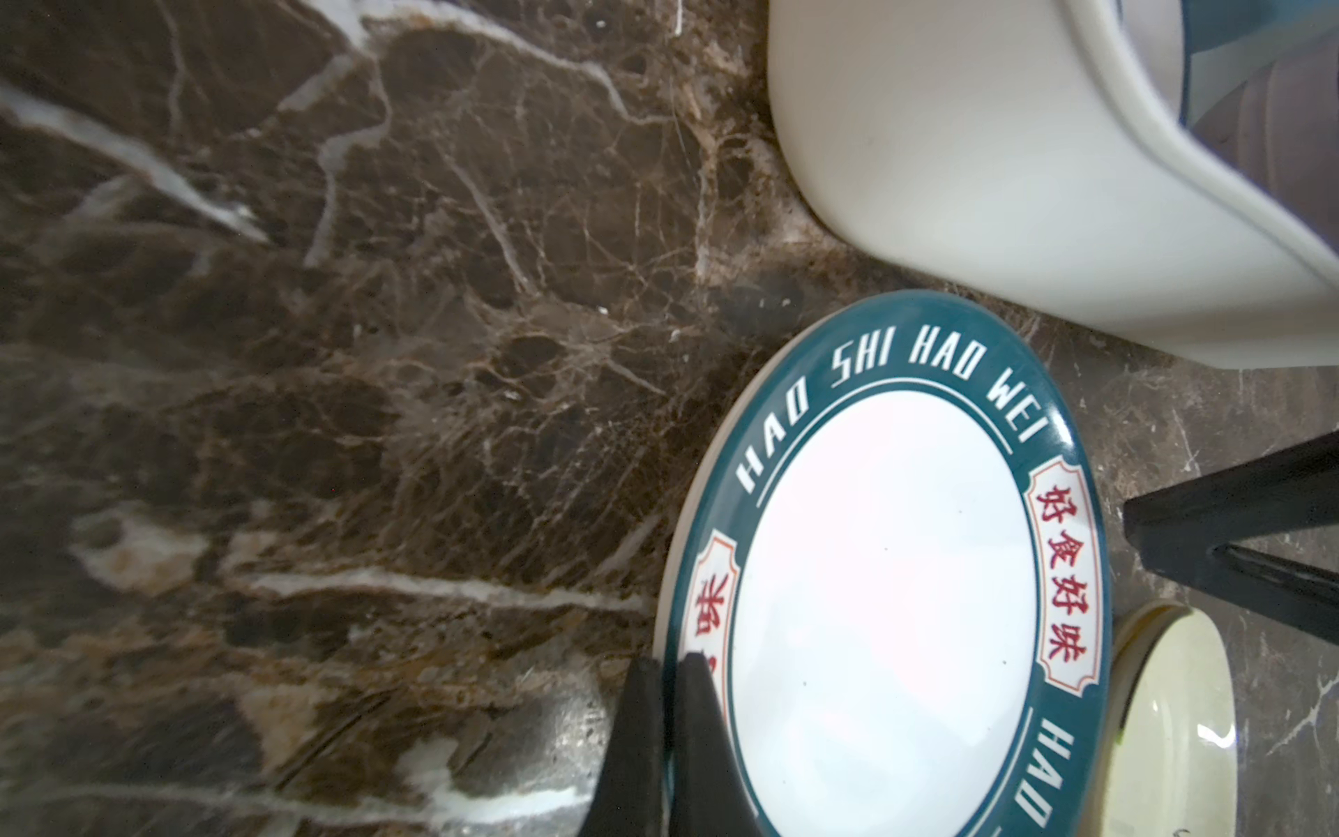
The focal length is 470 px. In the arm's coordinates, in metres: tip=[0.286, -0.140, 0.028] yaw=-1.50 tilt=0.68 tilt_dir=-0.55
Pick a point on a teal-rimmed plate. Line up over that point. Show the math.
Teal-rimmed plate: pixel (890, 577)
Going straight down, the gripper lands at: (618, 646)
Offset right in the picture ≈ 0.083 m
Offset up in the picture ≈ 0.009 m
Picture right, in the arm's axes = (cos(yaw), sin(yaw)) = (cos(-1.50), sin(-1.50)) = (0.071, -0.997)
Picture up, in the arm's axes = (-sin(yaw), cos(yaw)) = (0.997, 0.071)
Move = offset right * picture right + offset up * picture up = 0.083 * (0.071, -0.997) + 0.009 * (0.997, 0.071) = (0.015, -0.082) m
Goal = tip + move = (0.286, -0.140) + (0.015, -0.082) = (0.301, -0.222) m
Distance to move = sqrt(0.015^2 + (-0.082)^2) = 0.083 m
Lined up before moving (within 0.02 m)? 0.083 >= 0.02, so no
